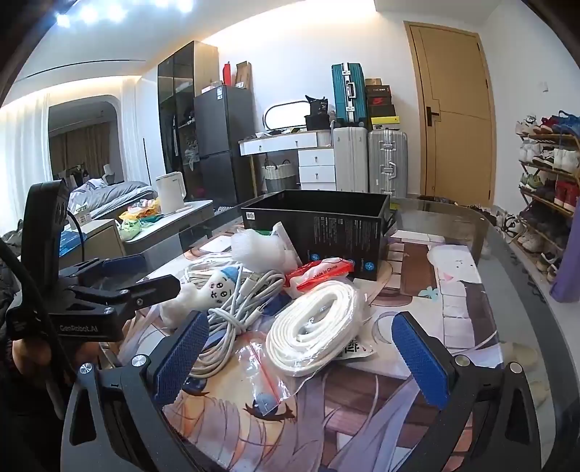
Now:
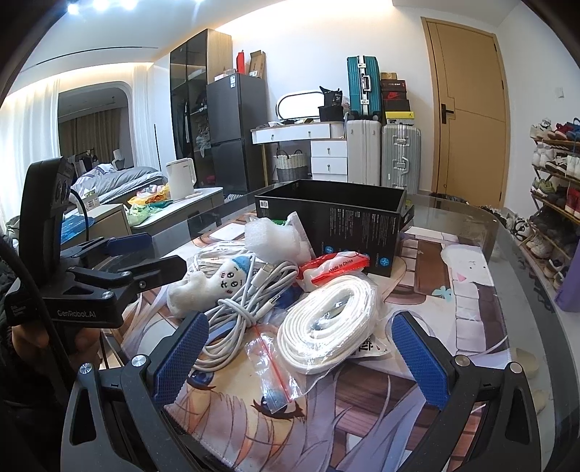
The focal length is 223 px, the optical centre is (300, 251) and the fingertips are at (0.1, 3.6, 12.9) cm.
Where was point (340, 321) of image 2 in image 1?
[325, 325]
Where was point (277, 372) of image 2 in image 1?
[266, 376]
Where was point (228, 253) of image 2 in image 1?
[216, 264]
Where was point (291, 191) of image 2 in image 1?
[277, 202]
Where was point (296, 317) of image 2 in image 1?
[283, 323]
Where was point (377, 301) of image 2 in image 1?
[360, 304]
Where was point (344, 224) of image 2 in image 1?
[328, 231]
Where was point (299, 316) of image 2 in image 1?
[285, 321]
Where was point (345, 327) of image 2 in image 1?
[329, 330]
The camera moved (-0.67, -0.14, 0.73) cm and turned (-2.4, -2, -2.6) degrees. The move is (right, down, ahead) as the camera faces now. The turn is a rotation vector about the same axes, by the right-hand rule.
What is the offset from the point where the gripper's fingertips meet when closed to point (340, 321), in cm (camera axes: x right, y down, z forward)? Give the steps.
Match in image 1: (325, 325)
Lens distortion: too large to triangulate
Depth by eye ≈ 13.7 cm
Right of the camera ≈ 2.6 cm
Down from the camera ≈ 4.5 cm
From the fingertips = (right, down, depth) − fingertips = (2.6, 4.5, 13.7) − (0.1, 3.6, 12.9) = (2.5, 0.9, 0.8) cm
Between the fingers? maybe
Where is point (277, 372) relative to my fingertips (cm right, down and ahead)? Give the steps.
Match in image 1: (266, 376)
Lens distortion: too large to triangulate
Depth by eye ≈ 13.3 cm
Right of the camera ≈ -1.6 cm
Down from the camera ≈ 8.1 cm
From the fingertips = (right, down, depth) − fingertips = (-1.6, 8.1, 13.3) − (0.1, 3.6, 12.9) = (-1.7, 4.5, 0.4) cm
Between the fingers? no
